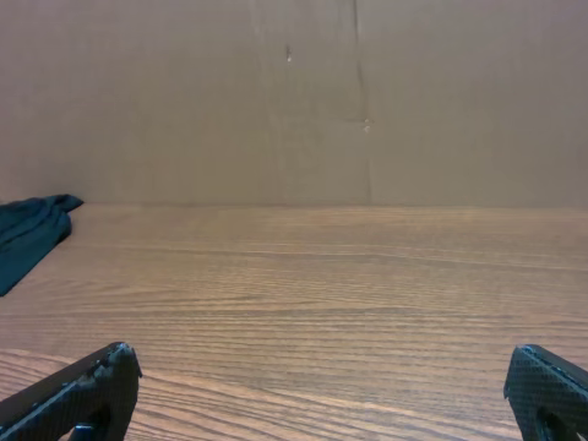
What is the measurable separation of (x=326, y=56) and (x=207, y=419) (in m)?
0.461

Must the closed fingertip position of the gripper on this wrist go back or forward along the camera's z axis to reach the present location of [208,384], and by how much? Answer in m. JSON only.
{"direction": "forward", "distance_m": 0.252}

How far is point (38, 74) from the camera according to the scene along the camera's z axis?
2.302 feet

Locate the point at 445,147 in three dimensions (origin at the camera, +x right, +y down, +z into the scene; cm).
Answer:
(21.8, -10.5, 55.6)

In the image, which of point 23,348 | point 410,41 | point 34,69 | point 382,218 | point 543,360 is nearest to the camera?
point 543,360

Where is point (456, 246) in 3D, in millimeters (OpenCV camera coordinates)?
(205, 33, 489)

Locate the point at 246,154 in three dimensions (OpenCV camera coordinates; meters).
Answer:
(-0.076, -0.108, 0.661)

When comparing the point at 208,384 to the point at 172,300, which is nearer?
the point at 208,384

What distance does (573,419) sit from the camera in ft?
0.225

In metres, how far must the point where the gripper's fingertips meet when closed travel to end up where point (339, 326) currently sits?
0.304

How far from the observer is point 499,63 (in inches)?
19.05

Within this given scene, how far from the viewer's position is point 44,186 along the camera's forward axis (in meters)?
0.848

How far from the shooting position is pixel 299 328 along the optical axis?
15.49 inches

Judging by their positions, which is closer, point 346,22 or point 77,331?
point 77,331

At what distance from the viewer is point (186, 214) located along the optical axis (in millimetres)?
706

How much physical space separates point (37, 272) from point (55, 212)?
0.220 meters

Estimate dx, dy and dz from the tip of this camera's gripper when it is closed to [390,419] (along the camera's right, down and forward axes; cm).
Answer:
(6.4, 11.2, 19.3)

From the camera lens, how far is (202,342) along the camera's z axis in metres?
0.396

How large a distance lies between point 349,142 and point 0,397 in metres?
0.496

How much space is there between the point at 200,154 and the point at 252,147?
0.101 m

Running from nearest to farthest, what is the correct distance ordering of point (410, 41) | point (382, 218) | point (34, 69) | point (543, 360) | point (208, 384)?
point (543, 360) < point (208, 384) < point (410, 41) < point (382, 218) < point (34, 69)

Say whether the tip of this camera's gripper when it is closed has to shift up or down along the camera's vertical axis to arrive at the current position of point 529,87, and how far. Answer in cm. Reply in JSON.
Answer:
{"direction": "up", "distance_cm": 20.6}

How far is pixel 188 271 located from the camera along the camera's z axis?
0.530 meters

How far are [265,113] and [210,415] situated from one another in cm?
43.6

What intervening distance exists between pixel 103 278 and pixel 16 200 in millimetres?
514

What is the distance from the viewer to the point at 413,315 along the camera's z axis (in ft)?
1.268

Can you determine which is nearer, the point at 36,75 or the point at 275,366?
the point at 275,366
